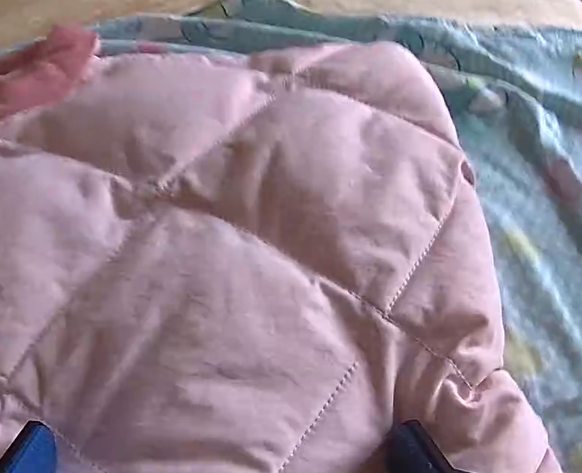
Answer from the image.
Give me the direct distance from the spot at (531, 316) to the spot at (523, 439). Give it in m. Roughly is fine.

Roughly 0.08 m in a straight line.

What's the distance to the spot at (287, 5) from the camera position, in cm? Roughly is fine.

Depth: 32 cm.

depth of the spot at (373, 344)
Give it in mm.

Somewhere near 103 mm.

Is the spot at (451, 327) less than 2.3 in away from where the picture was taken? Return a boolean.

False

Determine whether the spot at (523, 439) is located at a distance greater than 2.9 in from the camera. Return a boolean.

True

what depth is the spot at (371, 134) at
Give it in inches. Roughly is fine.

It's about 6 in away.

